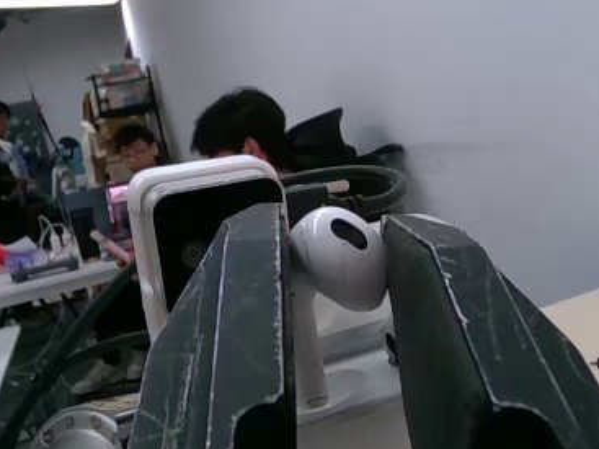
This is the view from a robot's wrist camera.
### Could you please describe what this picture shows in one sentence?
A dark two-fingered gripper holds a white earbud in a room where people are sitting in the background near a pale wall.

### What's the z-distance of the spot at pixel (306,266) from the camera (metres)? A rough figure will do.
0.10 m

### If I'm looking through this camera, how far away is the spot at pixel (461,263) (metres)? A rough figure will do.
0.08 m

### the earbud located at (341,257) vs the spot at pixel (255,170), which is further away
The spot at pixel (255,170)

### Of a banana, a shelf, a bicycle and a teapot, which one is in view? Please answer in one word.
Shelf

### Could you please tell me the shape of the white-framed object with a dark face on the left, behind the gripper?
Rectangular with rounded corners

